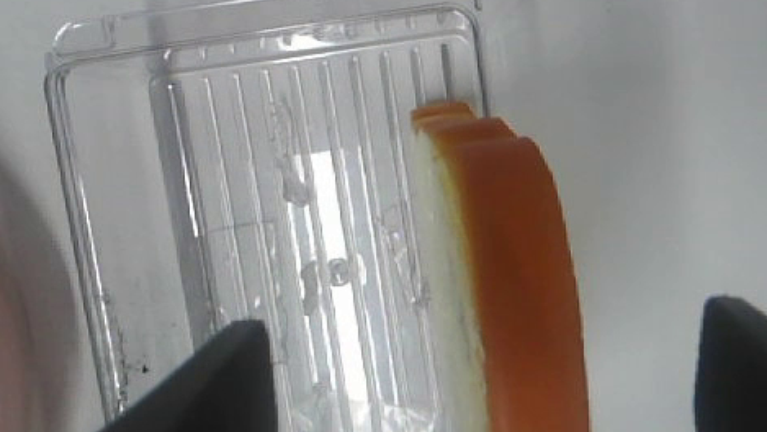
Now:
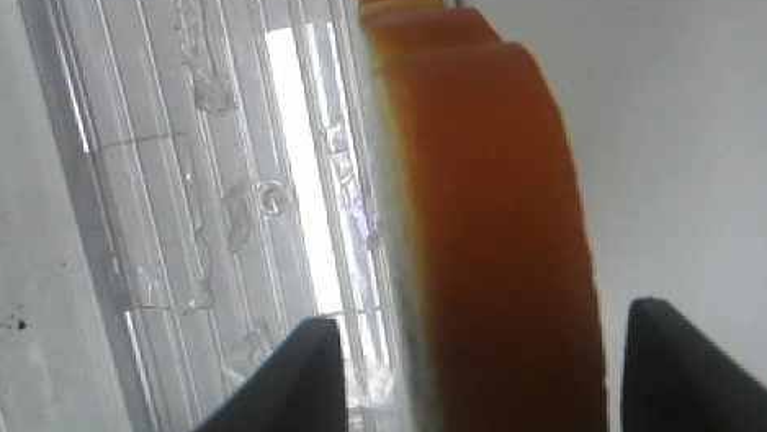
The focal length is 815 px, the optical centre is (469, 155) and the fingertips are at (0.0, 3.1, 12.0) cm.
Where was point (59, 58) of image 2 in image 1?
[181, 163]
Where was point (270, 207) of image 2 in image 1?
[336, 278]
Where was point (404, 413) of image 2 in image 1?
out of view
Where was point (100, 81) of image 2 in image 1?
[211, 180]
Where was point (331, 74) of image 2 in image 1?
[387, 172]
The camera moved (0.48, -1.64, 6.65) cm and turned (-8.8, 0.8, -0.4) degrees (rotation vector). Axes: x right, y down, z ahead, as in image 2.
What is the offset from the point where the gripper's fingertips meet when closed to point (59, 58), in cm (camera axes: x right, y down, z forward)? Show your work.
In image 1: (181, 163)
Lens distortion: small
With the camera's turn undone = (181, 163) rotated by (8.8, -0.8, 0.4) degrees = (165, 35)
Disparity in x = 165 − 59 = 106 px
Pixels from centre = 165 − 469 = -304 px
Depth = (focal length × move right − pixels from centre × move ahead) ÷ disparity = (815 × 0.48 − (-304) × 6.65) ÷ 106 = (391.2 − (-2021.6)) ÷ 106 = 2412.8 ÷ 106 = 22.8 cm
Right of the camera = (x − centre x) × depth ÷ focal length = (59 − 469) × 22.8 ÷ 815 = -11.5 cm
Down from the camera = (y − centre y) × depth ÷ focal length = (58 − 155) × 22.8 ÷ 815 = -2.7 cm
From the fingertips = (right, down, depth) − fingertips = (-11.5, -2.7, 22.8) − (0.0, 3.1, 12.0) = (-11.5, -5.8, 10.8) cm
Would the fingertips close on that exact spot? no
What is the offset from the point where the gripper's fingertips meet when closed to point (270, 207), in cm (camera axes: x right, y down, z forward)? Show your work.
In image 1: (336, 278)
Lens distortion: small
With the camera's turn undone = (336, 278) rotated by (8.8, -0.8, 0.4) degrees = (325, 151)
Disparity in y = 151 − 207 = -56 px
Pixels from centre = 151 − 155 = -4 px
Depth = (focal length × move down − pixels from centre × move ahead) ÷ disparity = (815 × (-1.64) − (-4) × 6.65) ÷ (-56) = (-1336.6 − (-26.6)) ÷ (-56) = -1310 ÷ (-56) = 23.4 cm
Right of the camera = (x − centre x) × depth ÷ focal length = (270 − 469) × 23.4 ÷ 815 = -5.7 cm
Down from the camera = (y − centre y) × depth ÷ focal length = (207 − 155) × 23.4 ÷ 815 = 1.5 cm
From the fingertips = (right, down, depth) − fingertips = (-5.7, 1.5, 23.4) − (0.0, 3.1, 12.0) = (-5.7, -1.6, 11.4) cm
Would the fingertips close on that exact spot? no
